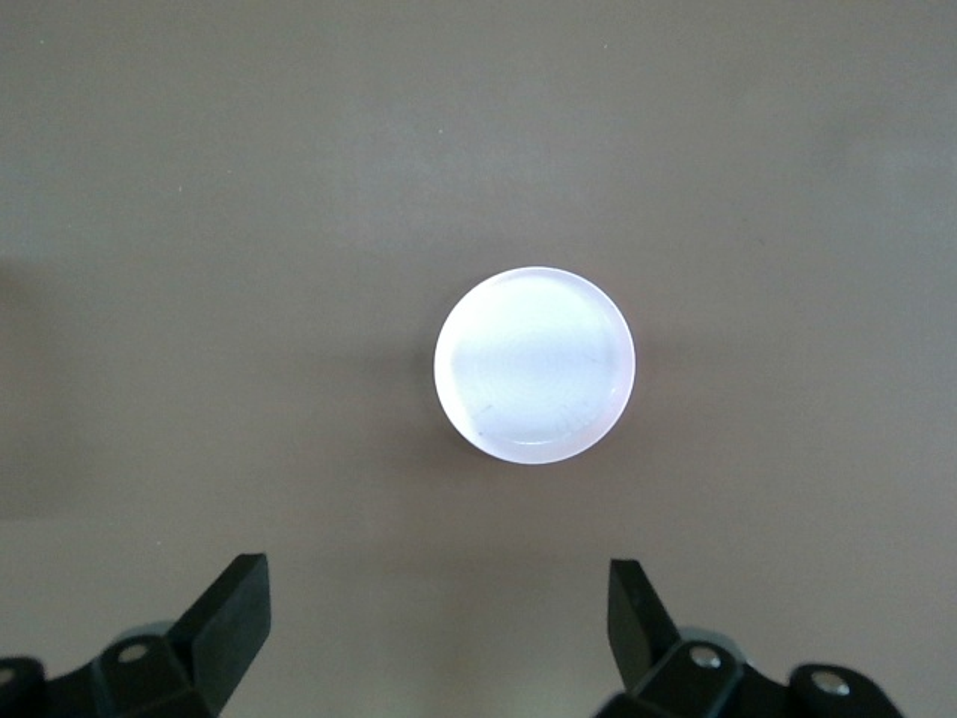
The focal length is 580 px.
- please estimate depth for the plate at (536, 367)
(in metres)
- Close to 0.548 m.
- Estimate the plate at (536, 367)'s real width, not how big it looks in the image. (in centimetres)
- 18.4 cm, roughly.
